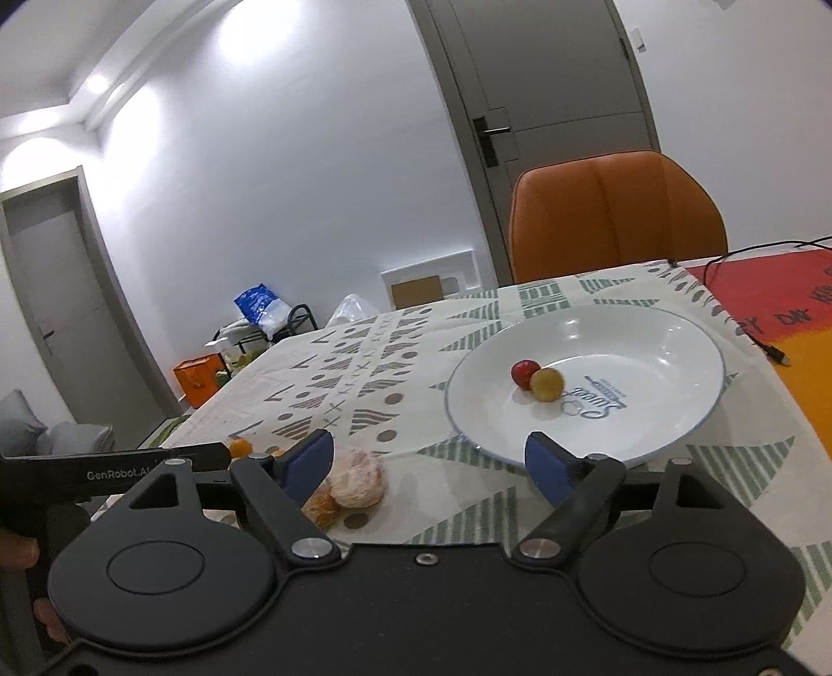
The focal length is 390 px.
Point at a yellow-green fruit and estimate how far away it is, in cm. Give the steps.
Position in the image: (547, 381)
Endpoints: (547, 367), (547, 401)
Span in the image = 401 − 367 = 34 px
Real span ≈ 2.6 cm
Depth = focal length × real span ÷ span in the image = 390 × 2.6 ÷ 34 = 29.8 cm
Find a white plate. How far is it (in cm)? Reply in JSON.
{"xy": [642, 372], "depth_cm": 27.6}
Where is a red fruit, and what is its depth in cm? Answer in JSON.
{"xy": [521, 372], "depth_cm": 30.4}
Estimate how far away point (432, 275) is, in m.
1.791
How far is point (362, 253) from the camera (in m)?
1.849
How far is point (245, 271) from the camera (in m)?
2.028
